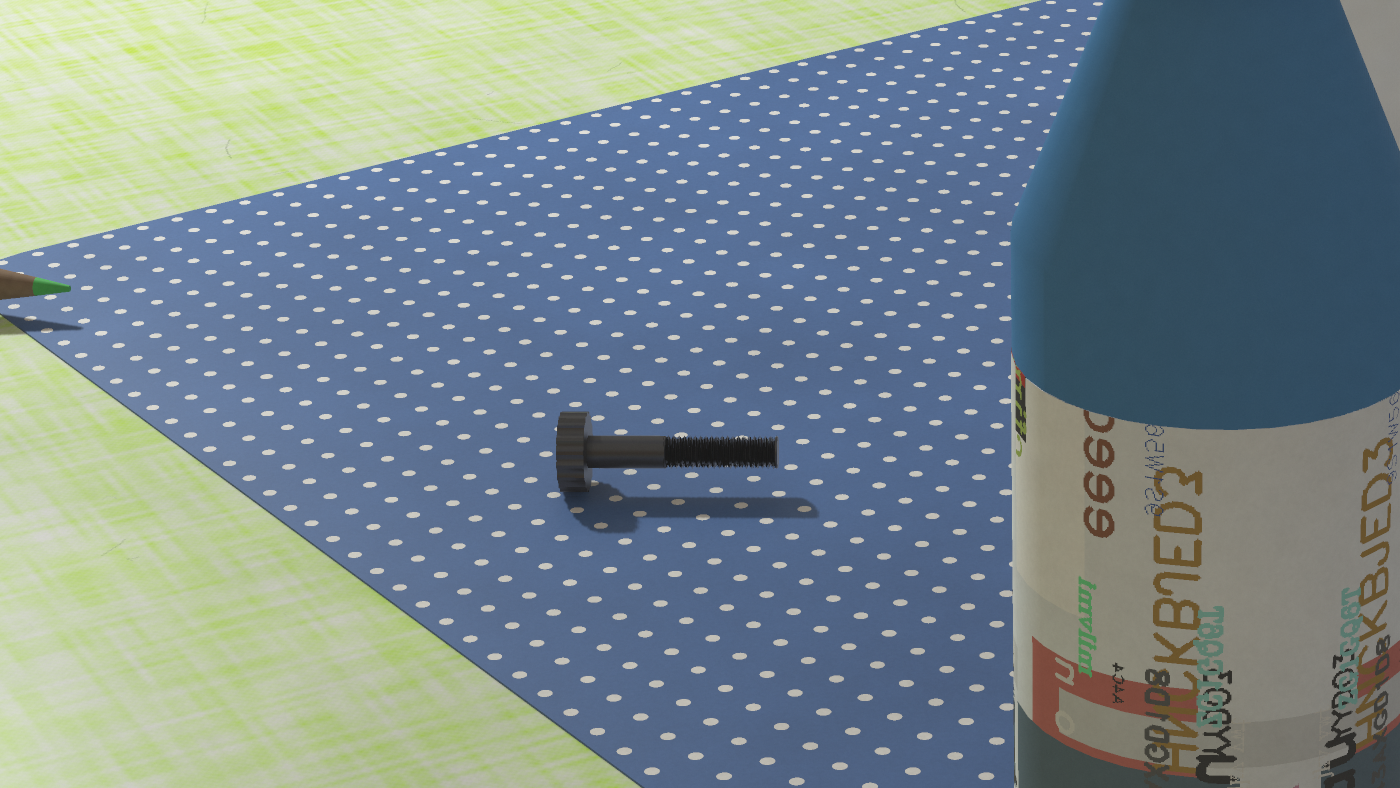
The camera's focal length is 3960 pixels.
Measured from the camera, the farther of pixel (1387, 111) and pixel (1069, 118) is pixel (1387, 111).
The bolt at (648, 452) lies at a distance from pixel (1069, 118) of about 9 in.
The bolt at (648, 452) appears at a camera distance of 28 in.
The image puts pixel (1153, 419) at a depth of 19 in.
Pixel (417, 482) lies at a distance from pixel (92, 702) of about 4 in.
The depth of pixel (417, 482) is 28 in.
